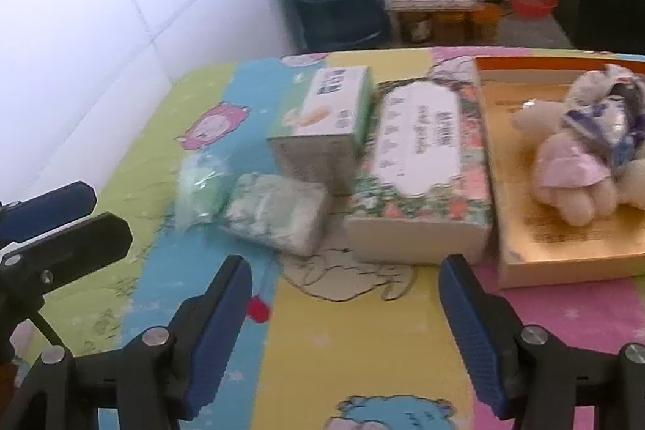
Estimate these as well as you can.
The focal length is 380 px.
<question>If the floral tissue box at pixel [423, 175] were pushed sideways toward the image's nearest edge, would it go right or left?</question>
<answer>Right.</answer>
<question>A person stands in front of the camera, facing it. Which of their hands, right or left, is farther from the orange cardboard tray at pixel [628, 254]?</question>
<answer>Right.</answer>
